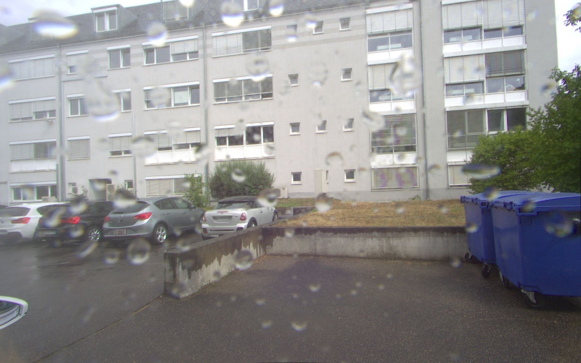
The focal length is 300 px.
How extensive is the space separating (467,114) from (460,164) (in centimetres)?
286

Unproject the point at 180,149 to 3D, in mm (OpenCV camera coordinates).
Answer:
(-7729, -2513, 20730)

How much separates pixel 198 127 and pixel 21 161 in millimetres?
14991

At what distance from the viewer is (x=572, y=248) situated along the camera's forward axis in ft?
10.9

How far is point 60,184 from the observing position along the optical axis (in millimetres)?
22166

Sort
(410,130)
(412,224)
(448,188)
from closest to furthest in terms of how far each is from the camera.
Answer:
(412,224), (448,188), (410,130)

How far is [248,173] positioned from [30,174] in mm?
19012

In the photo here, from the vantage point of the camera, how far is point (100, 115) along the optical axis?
855 inches

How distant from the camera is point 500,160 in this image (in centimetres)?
1349

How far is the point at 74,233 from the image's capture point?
964 centimetres

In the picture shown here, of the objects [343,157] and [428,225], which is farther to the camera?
[343,157]

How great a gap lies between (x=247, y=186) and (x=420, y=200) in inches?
368

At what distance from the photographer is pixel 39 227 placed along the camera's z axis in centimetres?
938

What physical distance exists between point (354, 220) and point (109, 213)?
7461 mm

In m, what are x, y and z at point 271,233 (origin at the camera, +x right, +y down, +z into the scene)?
(-0.44, 1.04, 6.89)

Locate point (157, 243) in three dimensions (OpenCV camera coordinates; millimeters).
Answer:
(-4177, 1698, 9314)

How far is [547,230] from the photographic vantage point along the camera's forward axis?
3.41 meters

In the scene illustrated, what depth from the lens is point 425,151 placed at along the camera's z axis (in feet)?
58.1

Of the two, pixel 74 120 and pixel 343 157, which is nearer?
pixel 343 157

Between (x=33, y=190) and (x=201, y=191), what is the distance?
1540 cm

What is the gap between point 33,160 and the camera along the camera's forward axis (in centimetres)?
2288

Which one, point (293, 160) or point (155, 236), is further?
point (293, 160)

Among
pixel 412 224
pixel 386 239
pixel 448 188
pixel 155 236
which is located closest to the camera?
pixel 386 239
